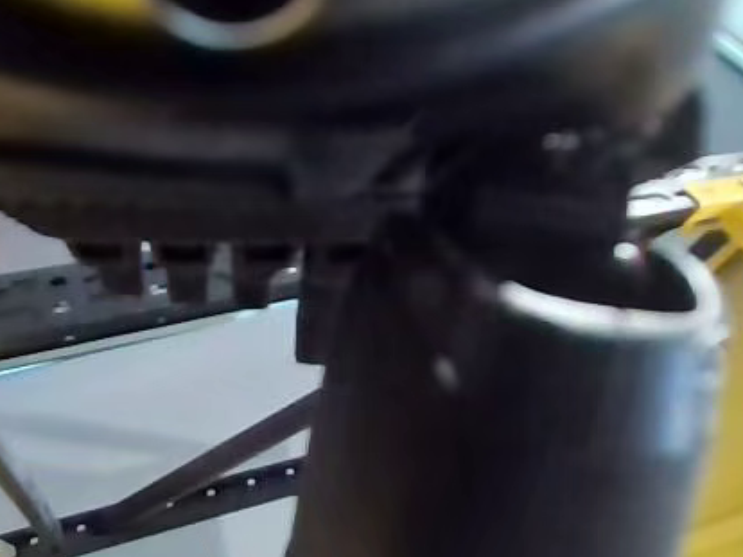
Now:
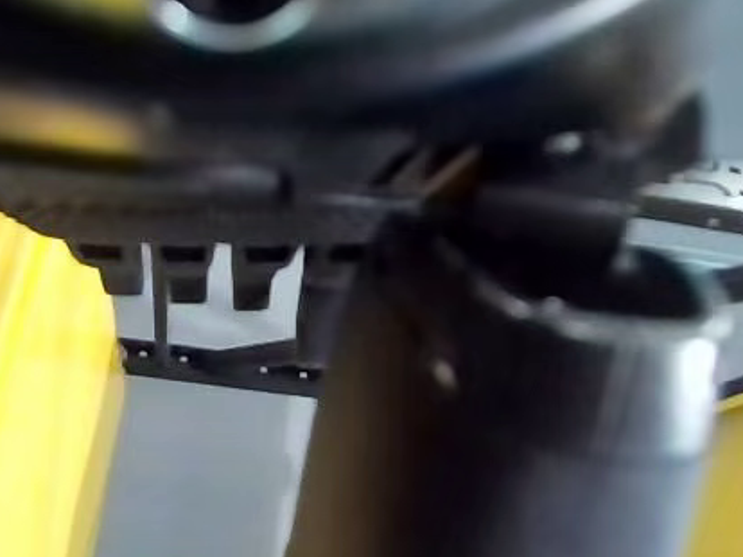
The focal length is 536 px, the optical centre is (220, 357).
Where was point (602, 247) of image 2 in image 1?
on the gripper
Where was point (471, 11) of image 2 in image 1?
moved
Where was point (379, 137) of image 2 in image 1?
on the gripper
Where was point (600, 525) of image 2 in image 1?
moved
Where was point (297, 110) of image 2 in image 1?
on the gripper
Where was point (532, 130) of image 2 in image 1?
on the gripper
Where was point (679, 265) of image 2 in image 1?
on the gripper
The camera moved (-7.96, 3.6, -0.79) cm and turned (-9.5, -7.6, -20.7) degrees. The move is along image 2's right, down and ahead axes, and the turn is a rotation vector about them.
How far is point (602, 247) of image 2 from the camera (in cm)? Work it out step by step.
In image 1: it moves with the camera, so can't triangulate
Estimated depth ≈ 4.6 cm
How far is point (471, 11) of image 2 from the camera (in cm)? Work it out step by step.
In image 1: it moved, so can't triangulate
Estimated depth ≈ 3.9 cm
